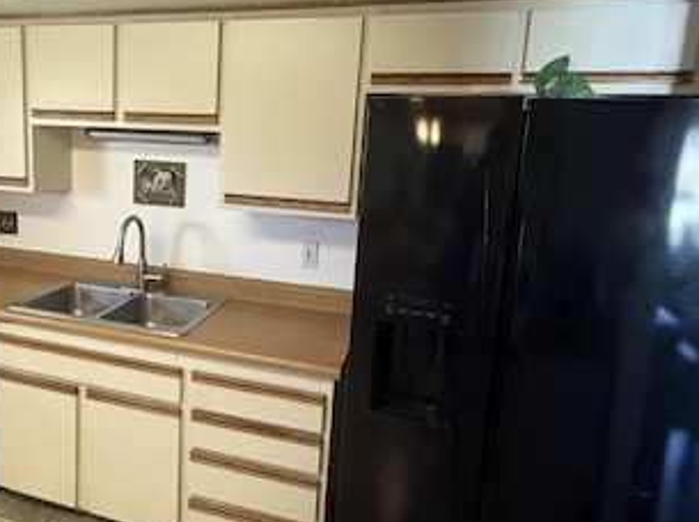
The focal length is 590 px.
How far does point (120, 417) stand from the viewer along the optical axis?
2.16 meters

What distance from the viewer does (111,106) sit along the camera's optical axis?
88.1 inches

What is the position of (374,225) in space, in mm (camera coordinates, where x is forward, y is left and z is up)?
(1684, -45, 100)

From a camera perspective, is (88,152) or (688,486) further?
(88,152)

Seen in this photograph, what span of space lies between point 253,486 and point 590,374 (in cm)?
118

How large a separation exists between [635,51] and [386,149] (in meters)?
0.92

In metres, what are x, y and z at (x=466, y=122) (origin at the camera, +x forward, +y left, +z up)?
(1.60, -0.27, 0.36)

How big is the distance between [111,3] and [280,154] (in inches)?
35.4

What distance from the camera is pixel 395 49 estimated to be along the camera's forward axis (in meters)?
2.07

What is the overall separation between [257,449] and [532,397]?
95cm

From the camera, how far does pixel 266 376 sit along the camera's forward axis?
2.04 metres

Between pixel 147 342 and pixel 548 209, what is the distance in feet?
4.54

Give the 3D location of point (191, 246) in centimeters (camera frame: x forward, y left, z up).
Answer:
(261, 75, 7)

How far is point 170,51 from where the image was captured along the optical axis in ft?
7.09

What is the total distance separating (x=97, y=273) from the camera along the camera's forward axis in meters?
2.70

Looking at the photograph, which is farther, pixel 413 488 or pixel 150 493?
pixel 150 493

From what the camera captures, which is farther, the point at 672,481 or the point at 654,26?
the point at 654,26

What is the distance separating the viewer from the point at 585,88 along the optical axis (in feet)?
5.67

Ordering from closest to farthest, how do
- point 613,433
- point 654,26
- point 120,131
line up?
point 613,433 → point 654,26 → point 120,131

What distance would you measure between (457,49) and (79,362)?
1.78 metres

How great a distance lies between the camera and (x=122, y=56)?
2199mm

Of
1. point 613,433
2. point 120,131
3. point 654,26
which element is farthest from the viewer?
point 120,131

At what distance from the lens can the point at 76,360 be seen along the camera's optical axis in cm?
214
